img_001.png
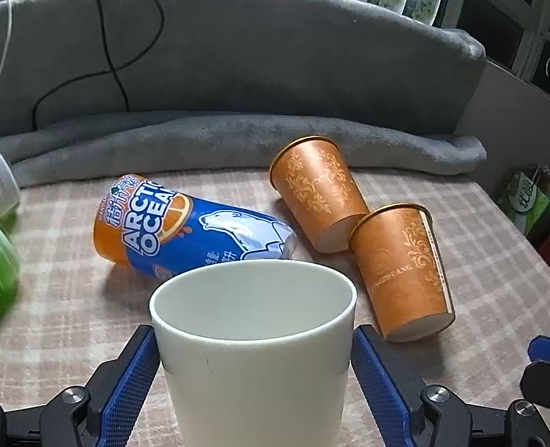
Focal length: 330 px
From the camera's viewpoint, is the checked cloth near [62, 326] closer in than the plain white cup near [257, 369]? No
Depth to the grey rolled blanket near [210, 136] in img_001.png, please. 12.4 inches
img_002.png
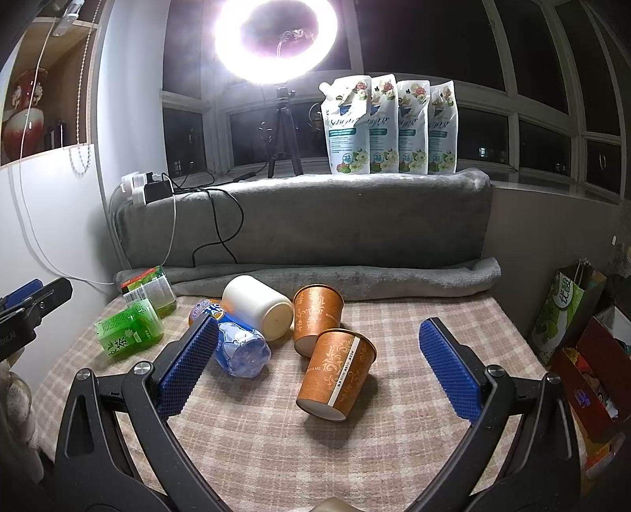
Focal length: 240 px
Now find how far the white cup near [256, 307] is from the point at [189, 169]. 38.3 inches
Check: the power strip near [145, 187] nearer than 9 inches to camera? No
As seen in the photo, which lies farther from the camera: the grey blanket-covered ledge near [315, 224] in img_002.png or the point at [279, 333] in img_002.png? The grey blanket-covered ledge near [315, 224] in img_002.png
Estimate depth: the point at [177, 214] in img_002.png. 17.0 inches
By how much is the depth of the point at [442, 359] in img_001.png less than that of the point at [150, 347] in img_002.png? 3.8 inches
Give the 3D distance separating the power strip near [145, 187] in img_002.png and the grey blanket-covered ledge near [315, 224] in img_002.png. 15.3 inches
